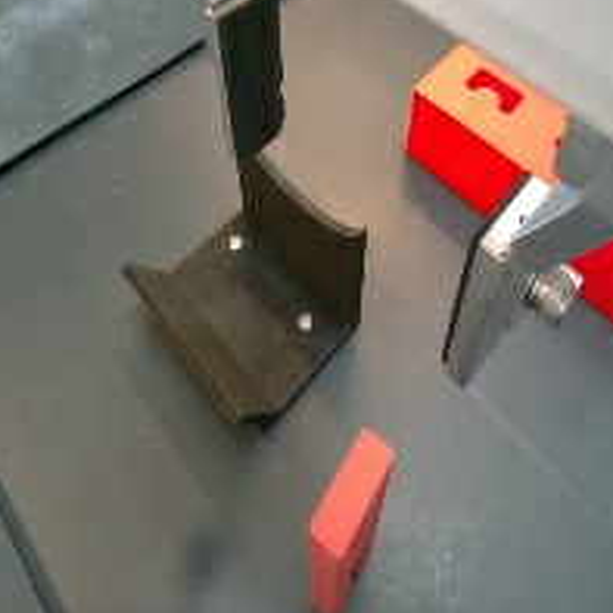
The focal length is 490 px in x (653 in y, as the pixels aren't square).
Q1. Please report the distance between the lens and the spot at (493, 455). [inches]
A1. Roughly 11.7 inches from the viewpoint.

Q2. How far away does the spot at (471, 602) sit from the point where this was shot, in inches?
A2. It's roughly 10.3 inches from the lens.

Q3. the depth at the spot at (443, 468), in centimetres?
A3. About 29.5 centimetres.

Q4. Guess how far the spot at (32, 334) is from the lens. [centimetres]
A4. Around 34.8 centimetres.

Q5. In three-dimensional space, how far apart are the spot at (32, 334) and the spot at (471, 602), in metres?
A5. Close to 0.316 metres.

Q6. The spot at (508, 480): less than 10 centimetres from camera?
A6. Nope

